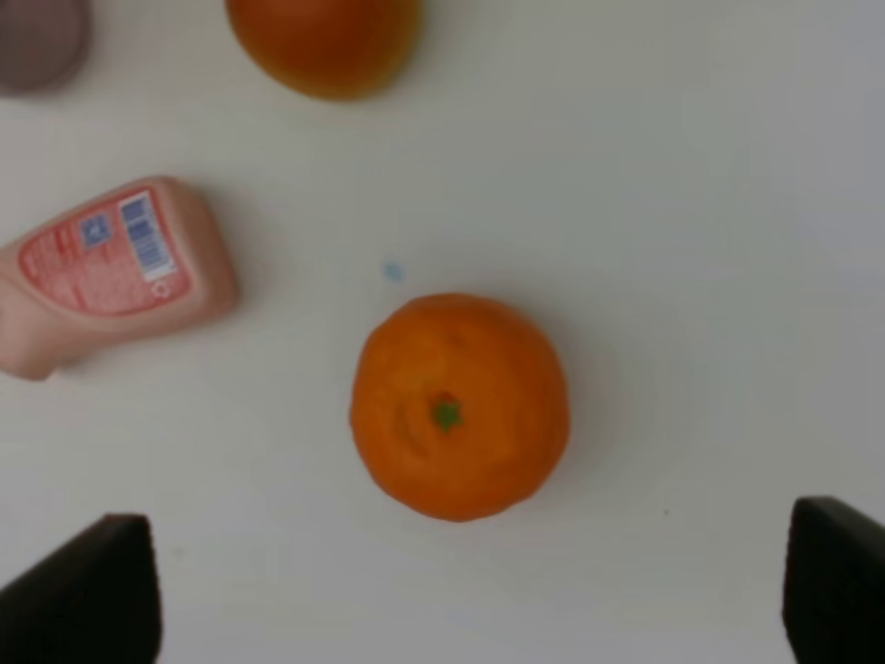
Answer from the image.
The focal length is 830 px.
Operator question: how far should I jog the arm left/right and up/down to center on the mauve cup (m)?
0.149 meters left; 0.059 meters up

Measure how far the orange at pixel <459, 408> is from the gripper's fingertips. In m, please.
0.138 meters

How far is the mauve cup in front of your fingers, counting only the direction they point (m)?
0.230 meters

